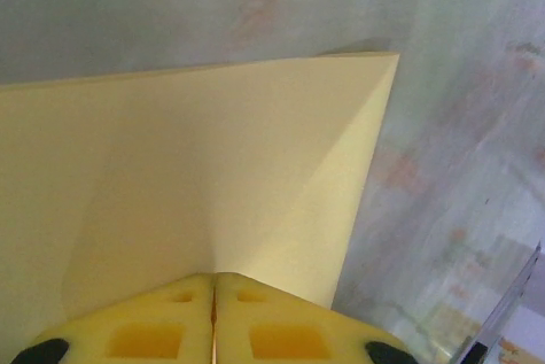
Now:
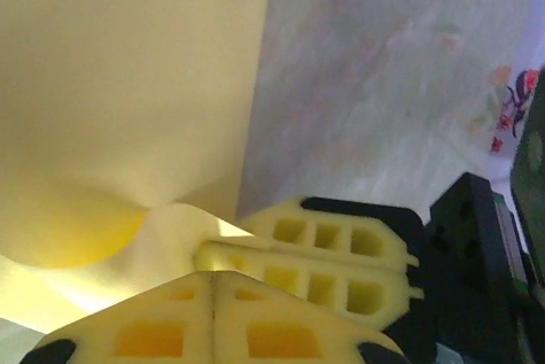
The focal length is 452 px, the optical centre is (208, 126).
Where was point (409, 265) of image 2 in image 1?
out of view
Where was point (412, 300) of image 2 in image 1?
out of view
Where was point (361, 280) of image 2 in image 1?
out of view
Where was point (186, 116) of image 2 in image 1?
hidden
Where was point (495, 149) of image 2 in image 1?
out of view
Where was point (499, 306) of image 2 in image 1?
out of view
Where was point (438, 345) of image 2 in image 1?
out of view
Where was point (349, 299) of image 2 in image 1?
out of view
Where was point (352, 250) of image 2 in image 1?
out of view
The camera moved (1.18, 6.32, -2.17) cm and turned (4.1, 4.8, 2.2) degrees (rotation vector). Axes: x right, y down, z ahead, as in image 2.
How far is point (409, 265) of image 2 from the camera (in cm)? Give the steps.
Match in image 1: out of view, so can't triangulate
Depth ≈ 13.2 cm
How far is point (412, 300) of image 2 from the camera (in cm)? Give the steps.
Match in image 1: out of view, so can't triangulate
Depth ≈ 12.3 cm
